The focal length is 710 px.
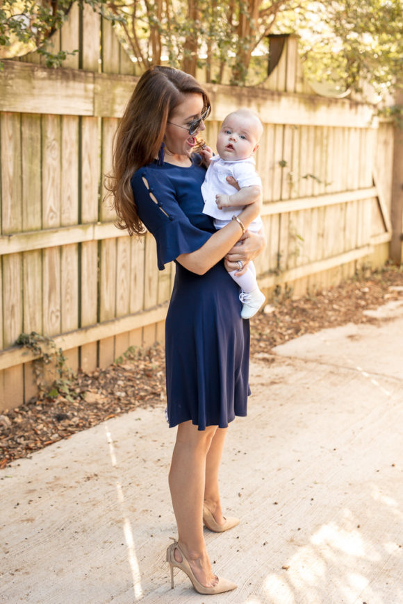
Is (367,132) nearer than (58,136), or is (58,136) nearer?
(58,136)

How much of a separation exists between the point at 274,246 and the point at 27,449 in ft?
11.4

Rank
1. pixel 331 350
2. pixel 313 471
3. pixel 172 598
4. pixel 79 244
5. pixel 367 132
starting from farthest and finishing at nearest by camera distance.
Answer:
pixel 367 132 > pixel 331 350 > pixel 79 244 > pixel 313 471 > pixel 172 598

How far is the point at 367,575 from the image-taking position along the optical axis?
273 cm

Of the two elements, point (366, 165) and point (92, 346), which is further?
point (366, 165)

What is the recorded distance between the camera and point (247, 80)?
6355 millimetres

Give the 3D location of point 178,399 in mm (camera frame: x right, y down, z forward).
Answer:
(-83, 349, 2547)

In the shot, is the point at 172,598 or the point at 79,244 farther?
the point at 79,244

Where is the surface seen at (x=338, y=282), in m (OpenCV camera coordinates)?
(1.52, -0.21, 7.91)

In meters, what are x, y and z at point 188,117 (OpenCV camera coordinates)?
(-0.04, -0.64, 2.48)

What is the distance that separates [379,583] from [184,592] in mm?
735

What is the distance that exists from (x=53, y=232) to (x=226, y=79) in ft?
8.41

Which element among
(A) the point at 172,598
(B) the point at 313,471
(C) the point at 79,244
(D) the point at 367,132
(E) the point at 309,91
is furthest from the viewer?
(D) the point at 367,132

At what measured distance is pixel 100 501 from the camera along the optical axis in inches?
128

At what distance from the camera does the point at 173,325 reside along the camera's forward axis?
2.55m

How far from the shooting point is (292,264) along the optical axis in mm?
6922

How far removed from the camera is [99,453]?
375 centimetres

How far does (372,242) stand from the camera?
8562 millimetres

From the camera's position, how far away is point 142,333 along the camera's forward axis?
5.16 m

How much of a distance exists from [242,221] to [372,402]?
247 centimetres

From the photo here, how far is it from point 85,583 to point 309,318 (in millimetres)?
4277

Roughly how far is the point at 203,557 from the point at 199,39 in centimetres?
452

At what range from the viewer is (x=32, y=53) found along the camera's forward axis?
3951 millimetres
